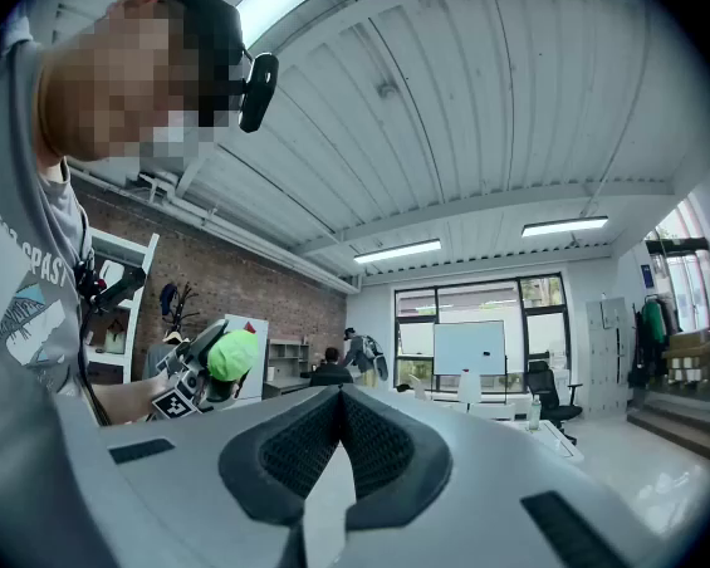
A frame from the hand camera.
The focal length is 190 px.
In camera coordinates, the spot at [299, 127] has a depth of 1.24 metres.
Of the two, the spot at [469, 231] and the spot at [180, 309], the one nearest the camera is the spot at [180, 309].
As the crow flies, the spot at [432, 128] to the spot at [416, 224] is 1.07 metres.
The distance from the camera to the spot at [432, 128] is 1.23 metres.
